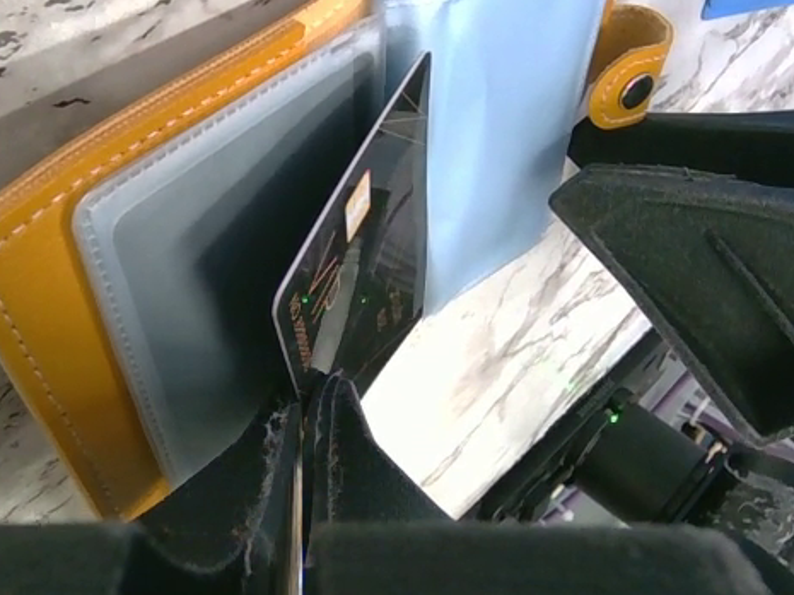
<question>In which direction and by how much should the end effector translate sideways to align with the black credit card at pixel (362,248)?</question>
<answer>1.0 cm right or so.</answer>
<question>Determine the axial distance between the fingertips and the black credit card at pixel (362,248).</question>
<answer>That'd be 1.1 cm.</answer>
